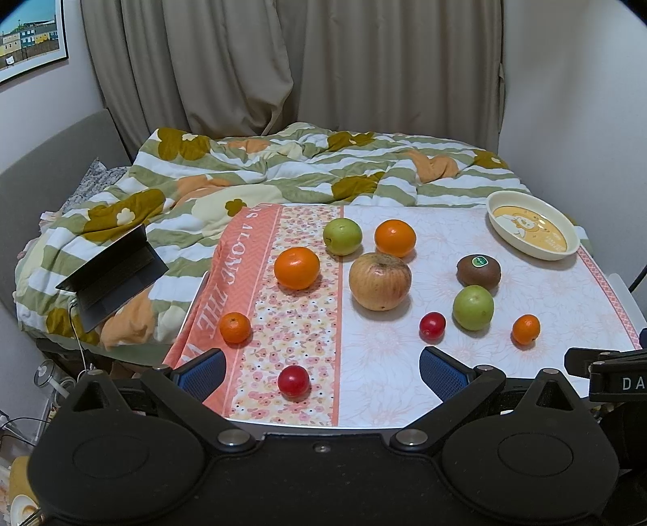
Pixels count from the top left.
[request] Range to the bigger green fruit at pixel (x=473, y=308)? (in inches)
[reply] 12.0
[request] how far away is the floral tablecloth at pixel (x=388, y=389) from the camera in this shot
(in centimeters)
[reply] 28.7
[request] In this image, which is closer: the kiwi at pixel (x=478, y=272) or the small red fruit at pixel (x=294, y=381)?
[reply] small red fruit
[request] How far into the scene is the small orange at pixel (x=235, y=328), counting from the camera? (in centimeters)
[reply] 32.2
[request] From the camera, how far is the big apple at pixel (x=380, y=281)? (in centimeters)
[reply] 31.9
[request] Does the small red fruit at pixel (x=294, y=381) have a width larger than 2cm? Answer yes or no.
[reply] Yes
